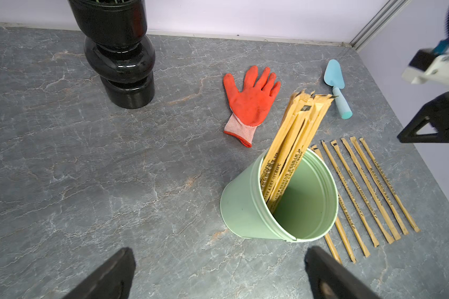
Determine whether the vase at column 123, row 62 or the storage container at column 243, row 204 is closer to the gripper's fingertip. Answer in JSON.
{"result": "storage container"}
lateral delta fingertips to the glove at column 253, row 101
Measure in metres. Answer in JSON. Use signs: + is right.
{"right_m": 0.088}
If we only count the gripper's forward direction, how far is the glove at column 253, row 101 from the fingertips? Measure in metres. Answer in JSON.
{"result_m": 0.372}
